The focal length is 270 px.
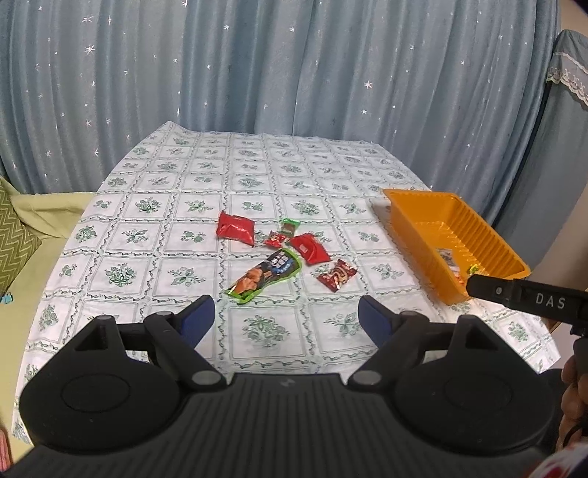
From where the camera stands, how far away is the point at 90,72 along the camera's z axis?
0.612 meters

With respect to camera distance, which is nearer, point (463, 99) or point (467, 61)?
point (467, 61)

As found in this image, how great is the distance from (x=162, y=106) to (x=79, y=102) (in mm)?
321

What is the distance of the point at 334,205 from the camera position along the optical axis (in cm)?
54.9

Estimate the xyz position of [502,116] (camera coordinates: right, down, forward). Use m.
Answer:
(1.069, -0.578, 0.949)

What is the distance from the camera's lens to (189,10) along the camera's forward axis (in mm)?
601

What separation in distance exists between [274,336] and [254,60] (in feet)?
2.726

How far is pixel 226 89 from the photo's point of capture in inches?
32.45

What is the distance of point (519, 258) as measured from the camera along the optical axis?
0.367 metres

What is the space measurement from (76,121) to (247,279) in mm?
913

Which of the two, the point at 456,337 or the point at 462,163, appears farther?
the point at 462,163

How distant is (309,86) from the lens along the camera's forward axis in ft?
2.690

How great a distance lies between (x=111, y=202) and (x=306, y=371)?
462 mm

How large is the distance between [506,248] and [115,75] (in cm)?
115.7

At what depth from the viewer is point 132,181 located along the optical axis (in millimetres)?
525

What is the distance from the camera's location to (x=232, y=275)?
1.217 ft

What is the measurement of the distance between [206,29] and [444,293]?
92.4cm

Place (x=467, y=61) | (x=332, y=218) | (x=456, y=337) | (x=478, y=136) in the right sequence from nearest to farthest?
(x=456, y=337) < (x=332, y=218) < (x=467, y=61) < (x=478, y=136)

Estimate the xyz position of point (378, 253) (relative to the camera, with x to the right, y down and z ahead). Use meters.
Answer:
(0.156, 0.036, 0.447)

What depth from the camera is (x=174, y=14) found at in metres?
0.591

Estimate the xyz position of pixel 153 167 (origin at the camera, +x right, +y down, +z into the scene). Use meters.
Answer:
(-0.320, -0.157, 0.591)

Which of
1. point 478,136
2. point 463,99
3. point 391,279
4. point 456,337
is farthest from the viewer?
point 478,136

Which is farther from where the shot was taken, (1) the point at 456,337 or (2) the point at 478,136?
(2) the point at 478,136
